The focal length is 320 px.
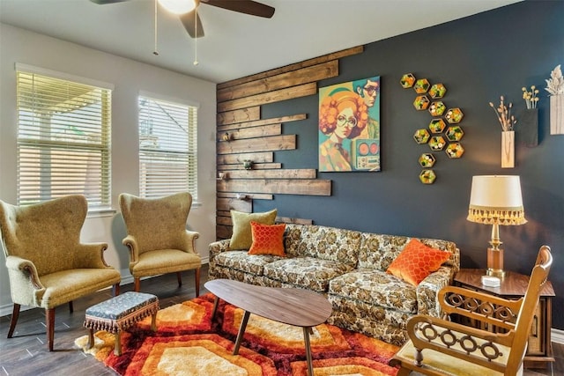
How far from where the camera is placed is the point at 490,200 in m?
2.43

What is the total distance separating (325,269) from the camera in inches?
121

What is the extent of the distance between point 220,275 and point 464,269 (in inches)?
100

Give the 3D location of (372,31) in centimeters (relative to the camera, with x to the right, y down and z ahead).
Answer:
(93, -161, 327)

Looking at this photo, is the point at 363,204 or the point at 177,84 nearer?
the point at 363,204

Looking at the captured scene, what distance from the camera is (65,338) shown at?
263cm

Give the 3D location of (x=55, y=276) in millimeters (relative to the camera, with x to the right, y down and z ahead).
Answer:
(-1989, 780, 2797)

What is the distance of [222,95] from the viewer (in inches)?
199

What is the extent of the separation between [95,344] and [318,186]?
2.74m

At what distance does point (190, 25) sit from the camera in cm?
268

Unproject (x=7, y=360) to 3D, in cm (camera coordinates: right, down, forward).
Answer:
(-199, 125, 231)

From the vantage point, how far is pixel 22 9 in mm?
2855

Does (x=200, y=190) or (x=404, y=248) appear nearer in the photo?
(x=404, y=248)

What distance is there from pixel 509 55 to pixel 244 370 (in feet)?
11.0

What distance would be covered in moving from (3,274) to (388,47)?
458 cm

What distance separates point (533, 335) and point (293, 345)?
1743mm

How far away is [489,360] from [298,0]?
279 cm

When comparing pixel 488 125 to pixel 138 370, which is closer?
pixel 138 370

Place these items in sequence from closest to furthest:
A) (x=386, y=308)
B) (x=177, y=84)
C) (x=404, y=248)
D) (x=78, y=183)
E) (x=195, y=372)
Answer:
(x=195, y=372) → (x=386, y=308) → (x=404, y=248) → (x=78, y=183) → (x=177, y=84)

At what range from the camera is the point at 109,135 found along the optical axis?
12.7 ft

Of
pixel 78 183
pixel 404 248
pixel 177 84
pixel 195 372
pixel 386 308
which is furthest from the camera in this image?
pixel 177 84

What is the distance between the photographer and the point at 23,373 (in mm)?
2168

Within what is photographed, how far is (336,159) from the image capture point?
12.5 feet
